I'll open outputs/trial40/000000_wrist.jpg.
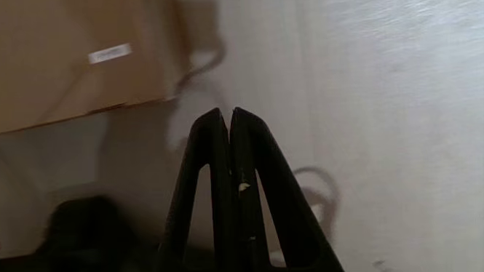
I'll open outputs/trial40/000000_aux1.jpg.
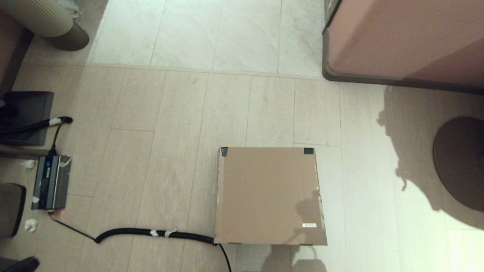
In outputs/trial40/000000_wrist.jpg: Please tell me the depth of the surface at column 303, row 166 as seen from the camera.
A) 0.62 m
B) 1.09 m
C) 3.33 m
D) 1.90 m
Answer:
A
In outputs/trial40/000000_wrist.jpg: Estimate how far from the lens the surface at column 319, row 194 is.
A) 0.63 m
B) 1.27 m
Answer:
A
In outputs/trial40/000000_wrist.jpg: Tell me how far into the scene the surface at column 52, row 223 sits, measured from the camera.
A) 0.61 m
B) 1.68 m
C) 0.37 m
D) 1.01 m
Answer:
A
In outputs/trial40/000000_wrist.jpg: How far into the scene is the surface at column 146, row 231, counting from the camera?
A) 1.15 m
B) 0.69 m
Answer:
B
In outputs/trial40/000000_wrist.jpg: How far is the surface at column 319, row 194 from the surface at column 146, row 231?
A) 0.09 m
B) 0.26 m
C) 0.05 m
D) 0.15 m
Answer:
B
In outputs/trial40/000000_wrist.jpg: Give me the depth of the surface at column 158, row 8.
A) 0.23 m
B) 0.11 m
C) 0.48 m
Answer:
C
